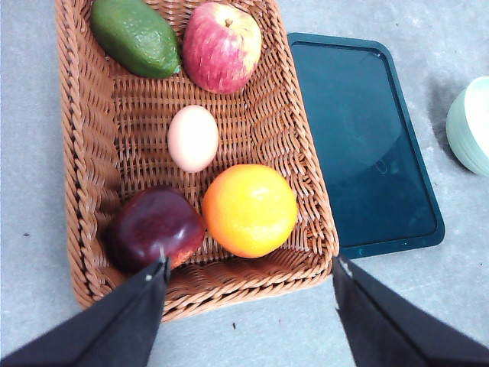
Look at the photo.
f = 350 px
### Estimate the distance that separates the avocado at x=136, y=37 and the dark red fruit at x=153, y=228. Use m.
0.163 meters.

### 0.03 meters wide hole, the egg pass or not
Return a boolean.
False

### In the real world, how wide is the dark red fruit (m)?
0.067 meters.

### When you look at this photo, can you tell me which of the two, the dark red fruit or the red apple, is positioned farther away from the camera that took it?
The red apple.

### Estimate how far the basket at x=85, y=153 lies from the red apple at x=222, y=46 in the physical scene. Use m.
0.140 meters.

